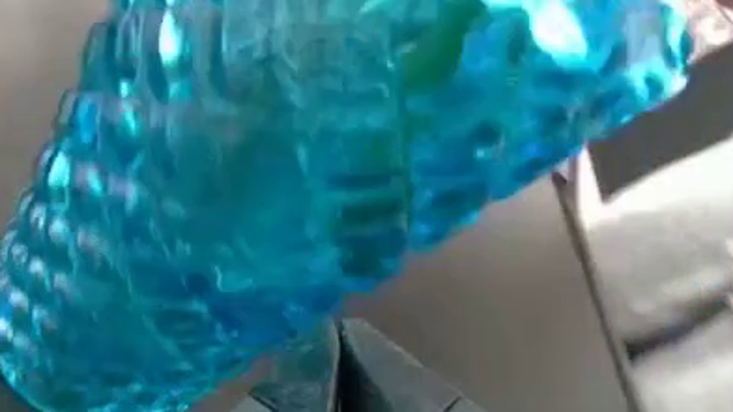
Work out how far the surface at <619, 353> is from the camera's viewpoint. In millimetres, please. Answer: Somewhere near 275 millimetres.
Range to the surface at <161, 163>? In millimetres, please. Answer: Roughly 69 millimetres from the viewpoint.
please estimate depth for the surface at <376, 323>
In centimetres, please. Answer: Roughly 19.0 centimetres from the viewpoint.
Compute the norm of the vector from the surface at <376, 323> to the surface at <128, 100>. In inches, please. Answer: roughly 5.2 inches
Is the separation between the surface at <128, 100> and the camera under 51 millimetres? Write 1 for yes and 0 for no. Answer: 0
